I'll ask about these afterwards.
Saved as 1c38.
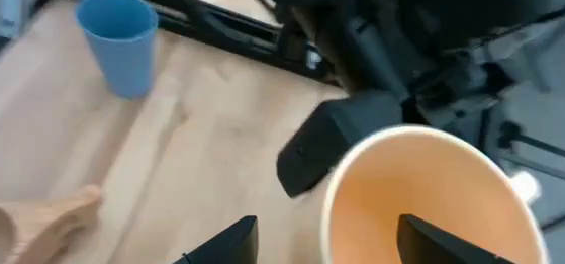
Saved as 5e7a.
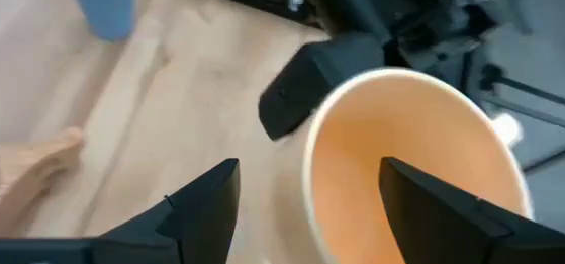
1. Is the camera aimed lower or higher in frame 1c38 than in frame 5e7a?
higher
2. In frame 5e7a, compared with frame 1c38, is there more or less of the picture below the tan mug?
more
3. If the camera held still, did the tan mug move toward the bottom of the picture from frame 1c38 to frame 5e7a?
no
